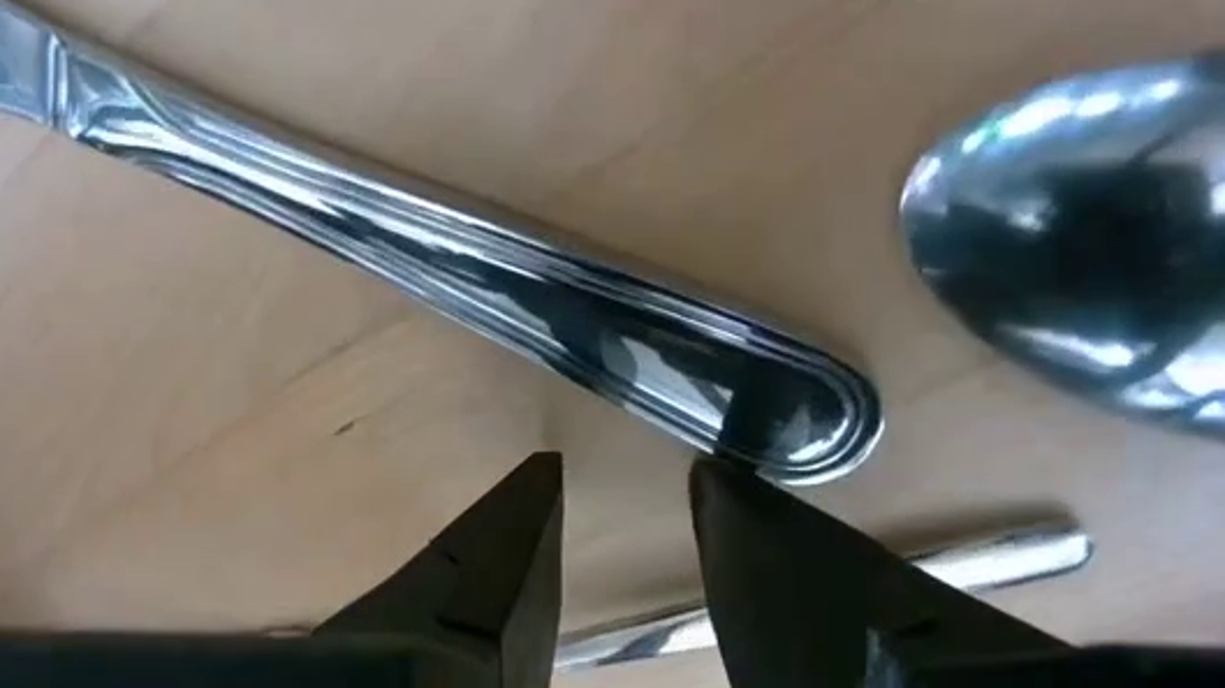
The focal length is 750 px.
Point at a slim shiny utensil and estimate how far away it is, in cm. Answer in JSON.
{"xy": [1091, 200], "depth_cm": 8.2}
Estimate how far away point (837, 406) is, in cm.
10.1
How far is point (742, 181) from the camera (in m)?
0.09
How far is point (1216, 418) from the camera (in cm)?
9.0
